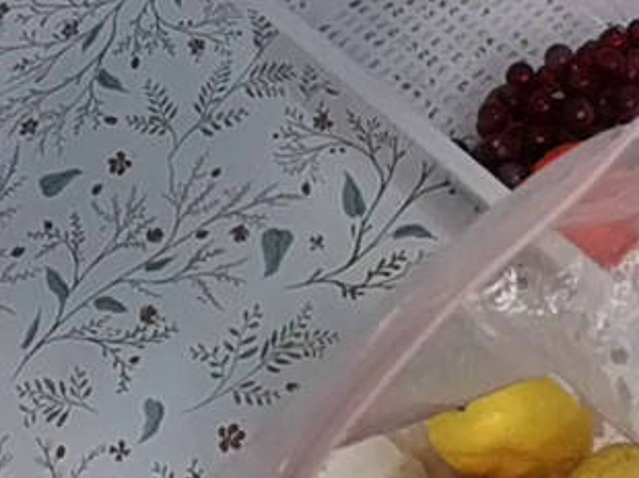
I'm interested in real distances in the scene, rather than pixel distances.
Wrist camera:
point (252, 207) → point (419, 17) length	19 centimeters.
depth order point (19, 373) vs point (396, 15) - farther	Point (396, 15).
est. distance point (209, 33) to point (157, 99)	7 centimeters.
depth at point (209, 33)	50 centimeters.
